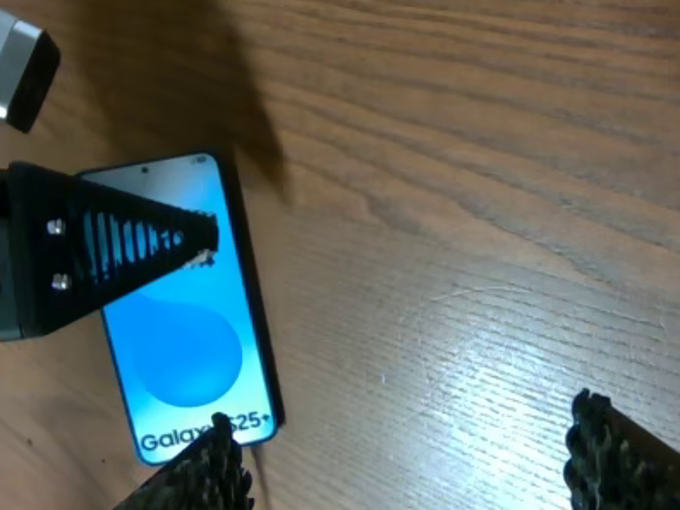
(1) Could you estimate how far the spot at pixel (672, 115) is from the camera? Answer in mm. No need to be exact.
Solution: 184 millimeters
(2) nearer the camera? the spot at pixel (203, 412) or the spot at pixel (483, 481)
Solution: the spot at pixel (483, 481)
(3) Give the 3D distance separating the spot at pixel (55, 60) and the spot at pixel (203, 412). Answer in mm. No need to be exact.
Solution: 185 millimeters
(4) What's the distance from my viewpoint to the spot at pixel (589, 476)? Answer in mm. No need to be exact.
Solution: 89 millimeters
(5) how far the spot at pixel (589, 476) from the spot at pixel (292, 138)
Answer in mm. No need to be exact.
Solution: 217 millimeters
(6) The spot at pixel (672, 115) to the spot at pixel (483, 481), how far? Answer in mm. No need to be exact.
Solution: 171 millimeters
